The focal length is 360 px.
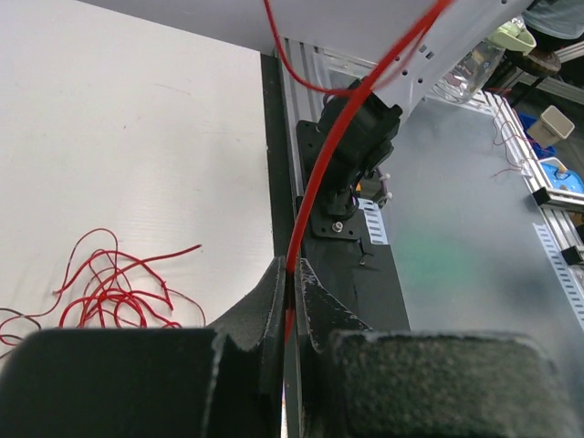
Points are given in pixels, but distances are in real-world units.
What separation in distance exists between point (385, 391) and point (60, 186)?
0.42m

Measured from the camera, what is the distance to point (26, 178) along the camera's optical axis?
1.181ft

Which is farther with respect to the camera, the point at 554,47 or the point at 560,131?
the point at 560,131

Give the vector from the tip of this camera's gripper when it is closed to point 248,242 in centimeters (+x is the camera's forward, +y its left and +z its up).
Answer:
(27.1, 5.2, -0.3)

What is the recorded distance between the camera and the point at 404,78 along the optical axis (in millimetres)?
377

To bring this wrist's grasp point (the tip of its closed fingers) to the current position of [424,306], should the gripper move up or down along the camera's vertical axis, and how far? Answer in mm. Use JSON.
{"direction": "down", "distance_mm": 89}

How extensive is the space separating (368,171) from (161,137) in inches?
10.18

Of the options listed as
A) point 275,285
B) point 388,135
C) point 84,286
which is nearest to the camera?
point 275,285

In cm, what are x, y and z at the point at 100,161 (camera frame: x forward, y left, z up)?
(39.9, 21.7, 7.1)

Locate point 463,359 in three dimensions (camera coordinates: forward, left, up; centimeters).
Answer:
(3.2, -1.5, -1.2)

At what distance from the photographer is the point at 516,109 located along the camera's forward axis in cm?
263.3

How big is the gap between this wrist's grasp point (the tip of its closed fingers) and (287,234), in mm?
299

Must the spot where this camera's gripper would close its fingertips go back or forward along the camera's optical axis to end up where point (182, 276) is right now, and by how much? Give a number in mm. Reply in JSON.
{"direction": "forward", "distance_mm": 221}

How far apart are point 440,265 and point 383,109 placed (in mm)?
248

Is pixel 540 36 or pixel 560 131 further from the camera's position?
pixel 560 131

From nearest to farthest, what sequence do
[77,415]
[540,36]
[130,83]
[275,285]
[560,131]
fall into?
1. [77,415]
2. [275,285]
3. [130,83]
4. [540,36]
5. [560,131]

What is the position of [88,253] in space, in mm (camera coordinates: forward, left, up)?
(347, 201, -28)

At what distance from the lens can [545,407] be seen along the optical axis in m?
0.03

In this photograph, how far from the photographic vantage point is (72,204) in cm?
36.4

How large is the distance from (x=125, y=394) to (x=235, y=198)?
1.376ft

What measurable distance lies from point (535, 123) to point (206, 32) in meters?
2.55

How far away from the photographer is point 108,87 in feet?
1.48

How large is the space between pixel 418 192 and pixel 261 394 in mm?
562

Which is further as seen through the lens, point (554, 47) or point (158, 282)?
point (554, 47)

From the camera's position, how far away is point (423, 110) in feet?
2.29

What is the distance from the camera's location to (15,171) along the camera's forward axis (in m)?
0.36

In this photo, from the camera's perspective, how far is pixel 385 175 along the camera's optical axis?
54.9 cm
